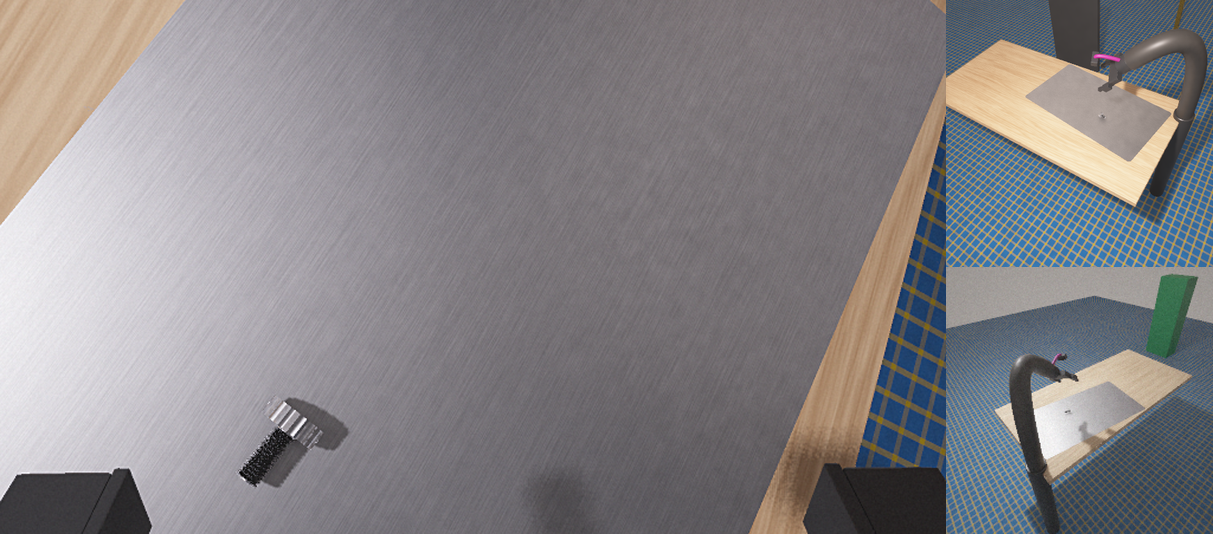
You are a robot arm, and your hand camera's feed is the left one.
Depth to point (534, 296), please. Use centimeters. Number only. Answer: 34.3
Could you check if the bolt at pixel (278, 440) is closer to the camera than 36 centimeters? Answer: Yes
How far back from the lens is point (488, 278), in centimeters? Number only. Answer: 33.8
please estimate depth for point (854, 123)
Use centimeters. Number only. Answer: 41.6
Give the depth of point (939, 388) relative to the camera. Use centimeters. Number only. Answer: 133.7
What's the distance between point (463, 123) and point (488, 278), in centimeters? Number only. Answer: 7.2
